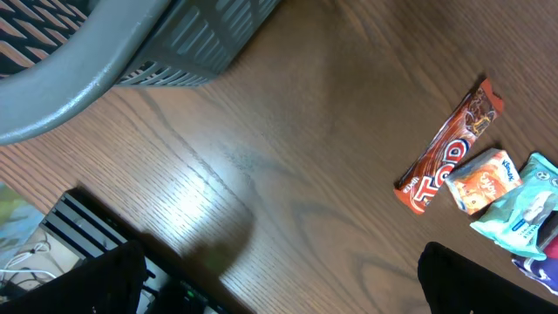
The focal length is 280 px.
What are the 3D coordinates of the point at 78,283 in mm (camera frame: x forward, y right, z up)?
(66, -48, -30)

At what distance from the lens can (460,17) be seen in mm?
345

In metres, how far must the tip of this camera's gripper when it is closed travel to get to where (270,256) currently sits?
0.30

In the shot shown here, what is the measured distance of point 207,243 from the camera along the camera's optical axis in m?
0.38

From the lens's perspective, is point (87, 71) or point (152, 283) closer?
point (87, 71)

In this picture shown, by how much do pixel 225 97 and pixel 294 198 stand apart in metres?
0.16

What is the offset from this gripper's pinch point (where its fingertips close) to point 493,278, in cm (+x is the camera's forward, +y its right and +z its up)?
(-2.8, 5.2, 0.4)

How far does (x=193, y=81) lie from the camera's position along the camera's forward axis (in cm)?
28.4

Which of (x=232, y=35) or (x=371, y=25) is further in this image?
(x=371, y=25)

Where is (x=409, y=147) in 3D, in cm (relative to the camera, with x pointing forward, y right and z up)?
(36.3, 16.5, 1.3)

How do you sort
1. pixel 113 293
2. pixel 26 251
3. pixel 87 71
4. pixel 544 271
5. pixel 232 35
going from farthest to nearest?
pixel 26 251 → pixel 544 271 → pixel 232 35 → pixel 87 71 → pixel 113 293

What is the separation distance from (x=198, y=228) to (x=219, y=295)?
100 mm

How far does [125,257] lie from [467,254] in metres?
0.43

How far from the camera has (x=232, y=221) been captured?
0.38m

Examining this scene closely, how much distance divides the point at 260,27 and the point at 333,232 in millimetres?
278

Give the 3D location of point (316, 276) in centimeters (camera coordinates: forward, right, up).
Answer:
(38.5, 4.8, -16.2)

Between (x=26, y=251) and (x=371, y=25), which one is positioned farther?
(x=26, y=251)

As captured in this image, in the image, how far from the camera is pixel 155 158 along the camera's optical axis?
0.37 m

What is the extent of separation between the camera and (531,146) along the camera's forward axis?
36.3 cm

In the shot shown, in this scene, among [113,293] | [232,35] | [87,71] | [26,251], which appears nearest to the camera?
[113,293]

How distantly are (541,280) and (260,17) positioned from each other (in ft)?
1.46

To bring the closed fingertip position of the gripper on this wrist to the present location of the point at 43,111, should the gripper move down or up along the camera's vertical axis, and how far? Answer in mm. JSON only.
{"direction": "up", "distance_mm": 53}

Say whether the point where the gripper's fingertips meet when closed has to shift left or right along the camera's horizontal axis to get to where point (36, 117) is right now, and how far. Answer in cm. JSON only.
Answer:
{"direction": "left", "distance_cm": 10.1}

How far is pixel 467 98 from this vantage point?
13.76 inches

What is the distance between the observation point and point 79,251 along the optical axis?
363 millimetres

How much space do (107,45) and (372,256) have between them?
1.234ft

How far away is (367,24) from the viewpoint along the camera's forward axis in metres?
0.34
